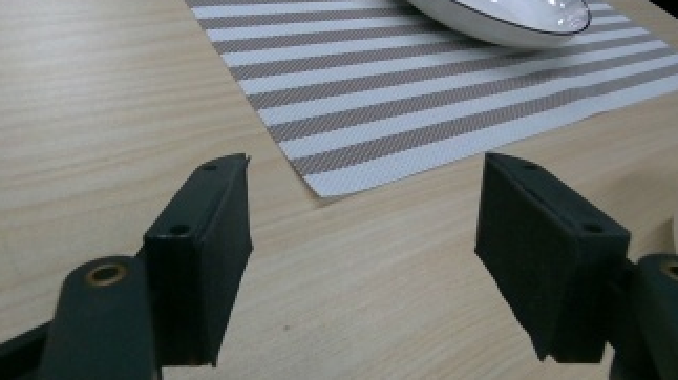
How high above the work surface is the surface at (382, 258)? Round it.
0 cm
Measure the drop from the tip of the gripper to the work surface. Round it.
7 cm
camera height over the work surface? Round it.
15 cm
